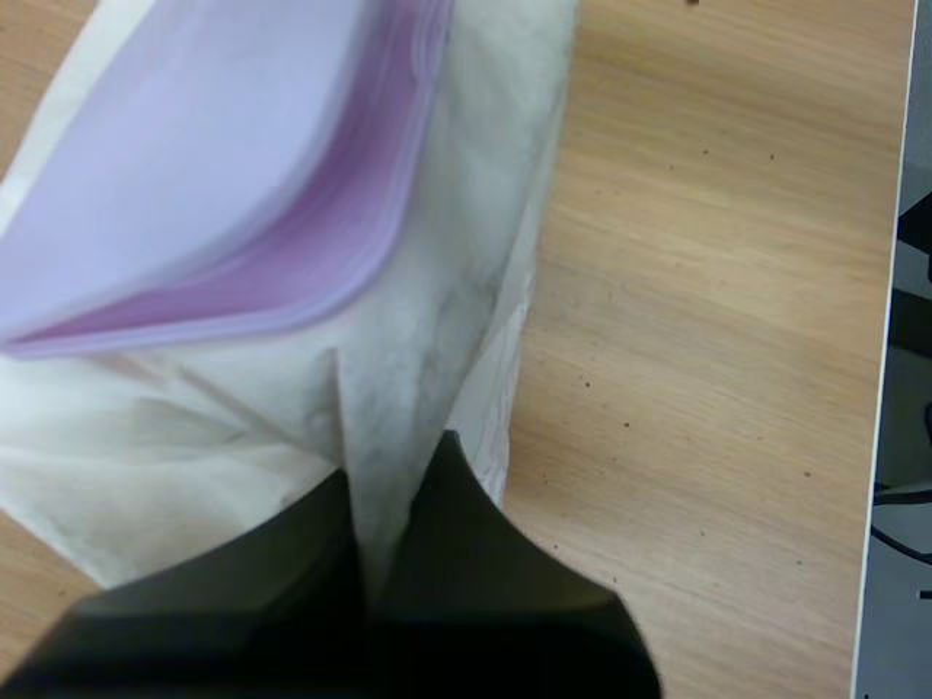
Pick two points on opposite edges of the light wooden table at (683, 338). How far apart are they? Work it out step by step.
Physical size ≈ 10.9 cm
Opposite edges: (530, 324), (878, 356)
Size in pixels = √((878 − 530)² + (356 − 324)²) = 349 px
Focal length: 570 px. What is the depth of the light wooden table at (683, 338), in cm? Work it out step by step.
Distance = focal length × physical size ÷ size in pixels = 570 × 10.9 ÷ 349 = 17.8 cm
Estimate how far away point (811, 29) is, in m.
0.228
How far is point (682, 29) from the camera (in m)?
0.223
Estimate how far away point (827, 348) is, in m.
0.173
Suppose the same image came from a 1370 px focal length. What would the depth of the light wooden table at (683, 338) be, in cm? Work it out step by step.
Distance = focal length × physical size ÷ size in pixels = 1370 × 10.9 ÷ 349 = 42.8 cm
